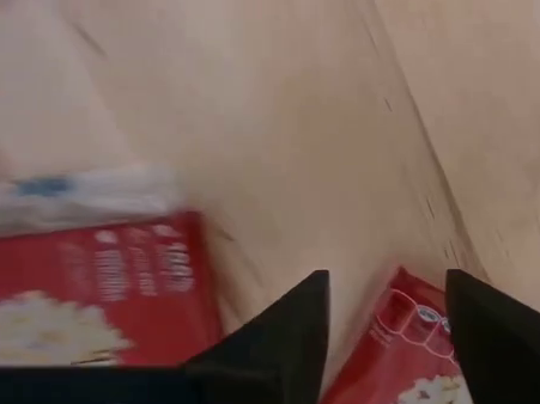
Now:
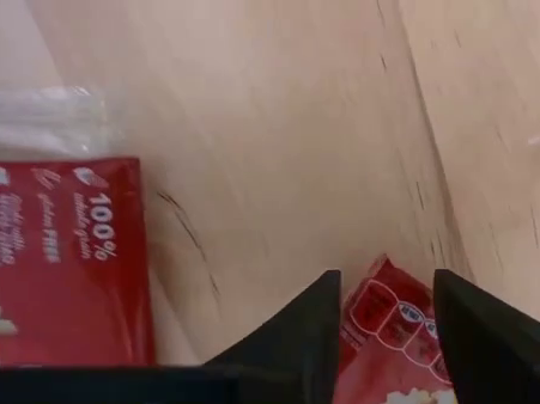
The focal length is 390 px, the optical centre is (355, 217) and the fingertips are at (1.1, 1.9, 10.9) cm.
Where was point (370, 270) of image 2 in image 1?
[390, 280]
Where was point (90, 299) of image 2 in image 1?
[179, 321]
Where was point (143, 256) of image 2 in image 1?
[212, 286]
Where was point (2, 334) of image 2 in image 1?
[124, 349]
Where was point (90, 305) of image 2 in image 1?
[180, 325]
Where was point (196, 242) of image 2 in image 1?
[251, 268]
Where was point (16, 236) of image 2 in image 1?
[122, 279]
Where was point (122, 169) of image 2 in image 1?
[190, 223]
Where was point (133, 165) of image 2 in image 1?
[197, 218]
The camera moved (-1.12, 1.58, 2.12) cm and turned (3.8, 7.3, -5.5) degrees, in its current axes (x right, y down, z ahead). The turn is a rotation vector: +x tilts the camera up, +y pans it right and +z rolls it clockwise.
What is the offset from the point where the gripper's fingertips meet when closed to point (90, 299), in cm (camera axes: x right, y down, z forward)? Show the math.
In image 1: (179, 321)
Lens distortion: small
With the camera's turn undone = (179, 321) rotated by (-3.8, -7.3, 5.5) degrees = (99, 336)
Disparity in y = 336 - 299 = 37 px
Pixels from centre = 336 - 217 = 119 px
Depth = (focal length · move down - pixels from centre · move ahead) / disparity = (390 · 1.58 - 119 · 2.12) / 37 = (616.2 - 252.28) / 37 = 363.92 / 37 = 9.8 cm
Right of the camera = (x - centre x) · depth / focal length = (90 - 355) · 9.8 / 390 = -6.7 cm
Down from the camera = (y - centre y) · depth / focal length = (299 - 217) · 9.8 / 390 = 2.1 cm
Offset = (right, down, depth) - fingertips = (-6.7, 2.1, 9.8) - (1.1, 1.9, 10.9) = (-7.8, 0.2, -1.1) cm
Is that point where the fingertips would close? no
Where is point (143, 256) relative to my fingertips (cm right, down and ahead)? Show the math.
In image 1: (212, 286)
Lens distortion: small
With the camera's turn undone = (212, 286) rotated by (-3.8, -7.3, 5.5) degrees = (142, 300)
Disparity in y = 300 - 256 = 44 px
Pixels from centre = 300 - 217 = 83 px
Depth = (focal length · move down - pixels from centre · move ahead) / disparity = (390 · 1.58 - 83 · 2.12) / 44 = (616.2 - 175.96) / 44 = 440.24 / 44 = 10.0 cm
Right of the camera = (x - centre x) · depth / focal length = (143 - 355) · 10.0 / 390 = -5.4 cm
Down from the camera = (y - centre y) · depth / focal length = (256 - 217) · 10.0 / 390 = 1.0 cm
Offset = (right, down, depth) - fingertips = (-5.4, 1.0, 10.0) - (1.1, 1.9, 10.9) = (-6.5, -0.9, -0.9) cm
Is that point where the fingertips would close? no
